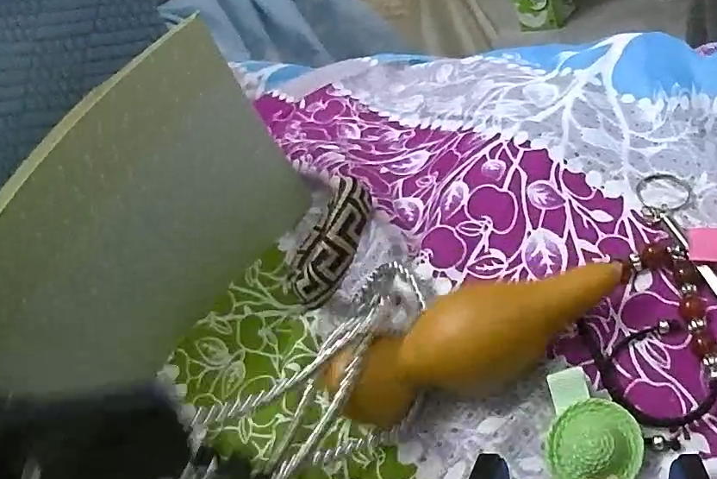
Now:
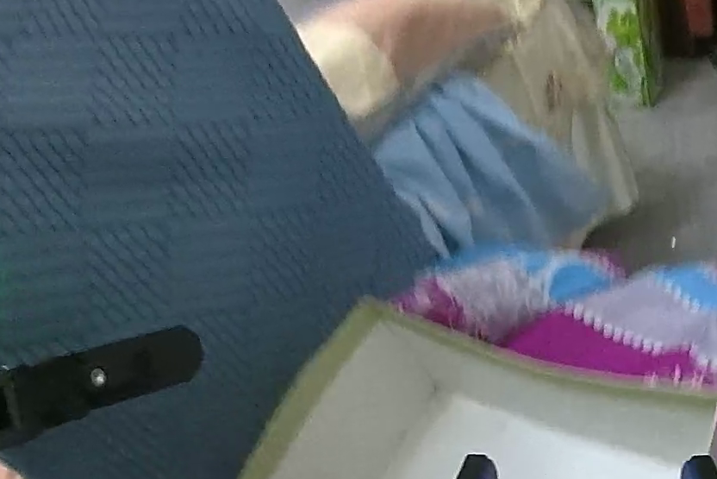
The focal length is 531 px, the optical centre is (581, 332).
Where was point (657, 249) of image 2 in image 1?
hidden
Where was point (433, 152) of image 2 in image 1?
[222, 2]
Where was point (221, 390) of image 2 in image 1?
out of view
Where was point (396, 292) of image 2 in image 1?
hidden
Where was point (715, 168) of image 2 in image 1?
hidden
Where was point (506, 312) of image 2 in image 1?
hidden
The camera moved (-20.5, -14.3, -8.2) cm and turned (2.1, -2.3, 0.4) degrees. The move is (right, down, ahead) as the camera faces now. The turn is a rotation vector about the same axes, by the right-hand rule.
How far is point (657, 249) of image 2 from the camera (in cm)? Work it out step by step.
In image 1: hidden, so can't triangulate
Depth by eye ≈ 101.9 cm
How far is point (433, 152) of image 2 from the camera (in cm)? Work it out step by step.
In image 1: (222, 2)
Lens distortion: too large to triangulate
Depth by eye ≈ 47.1 cm
